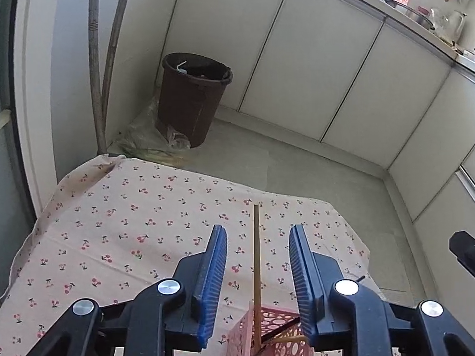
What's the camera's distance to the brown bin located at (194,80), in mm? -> Somewhere near 854 millimeters.
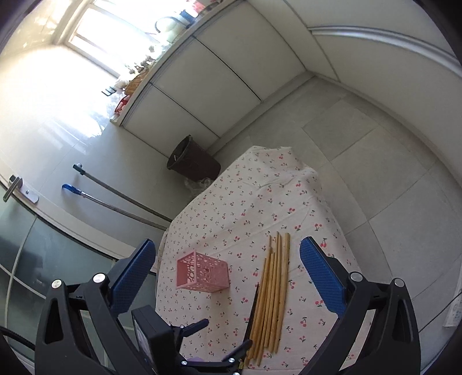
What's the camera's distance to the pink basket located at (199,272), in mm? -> Somewhere near 328 millimeters.
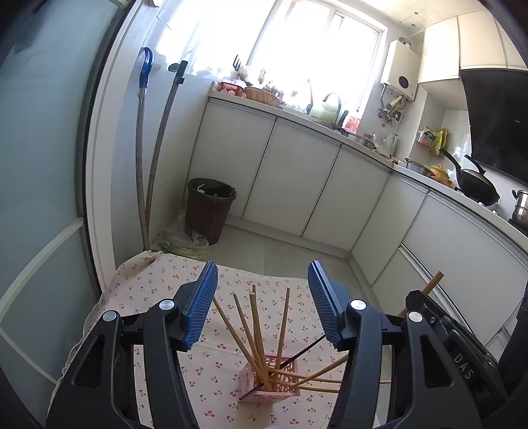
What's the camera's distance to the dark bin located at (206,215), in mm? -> Somewhere near 947 millimeters.
